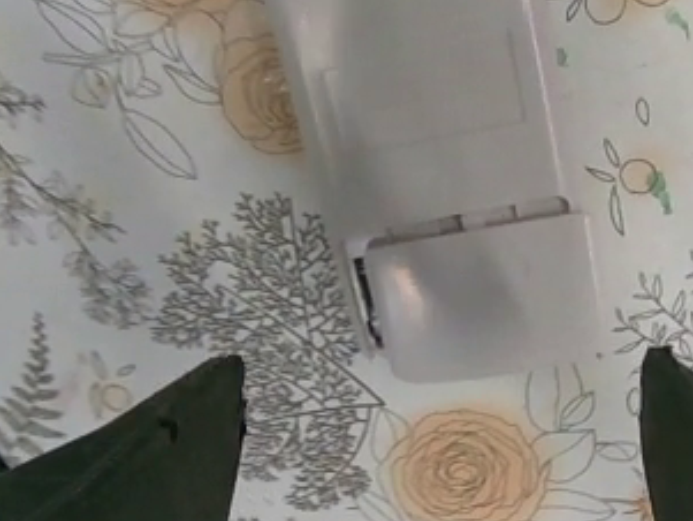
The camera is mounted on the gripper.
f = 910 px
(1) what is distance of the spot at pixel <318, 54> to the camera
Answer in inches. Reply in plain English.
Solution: The spot at pixel <318, 54> sits 7.0 inches from the camera.
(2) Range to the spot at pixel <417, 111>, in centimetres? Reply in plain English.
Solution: The estimated depth of the spot at pixel <417, 111> from the camera is 18.0 centimetres.
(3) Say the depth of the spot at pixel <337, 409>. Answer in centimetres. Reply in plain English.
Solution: From the lens, the spot at pixel <337, 409> is about 22.8 centimetres away.
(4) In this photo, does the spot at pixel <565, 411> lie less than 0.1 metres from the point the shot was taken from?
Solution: no
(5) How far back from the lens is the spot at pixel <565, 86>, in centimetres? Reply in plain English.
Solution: The spot at pixel <565, 86> lies at roughly 19.1 centimetres from the camera.
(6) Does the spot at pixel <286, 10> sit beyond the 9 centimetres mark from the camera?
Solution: yes
